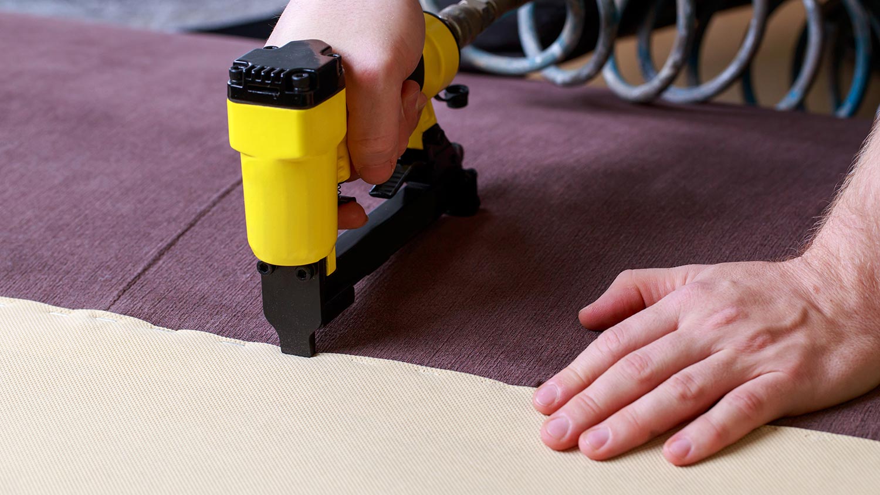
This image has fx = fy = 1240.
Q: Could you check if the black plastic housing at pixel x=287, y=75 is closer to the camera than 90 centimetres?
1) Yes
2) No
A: 1)
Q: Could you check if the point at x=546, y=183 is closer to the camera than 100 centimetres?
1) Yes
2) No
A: 1)
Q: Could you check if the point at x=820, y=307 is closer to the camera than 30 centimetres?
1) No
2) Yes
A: 1)
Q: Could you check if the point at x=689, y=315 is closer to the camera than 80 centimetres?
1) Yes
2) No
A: 1)
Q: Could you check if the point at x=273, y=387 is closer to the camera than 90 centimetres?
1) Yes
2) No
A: 1)
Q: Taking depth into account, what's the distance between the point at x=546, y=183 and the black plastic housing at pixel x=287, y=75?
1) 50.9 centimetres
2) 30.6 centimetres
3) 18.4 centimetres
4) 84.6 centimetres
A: 2)
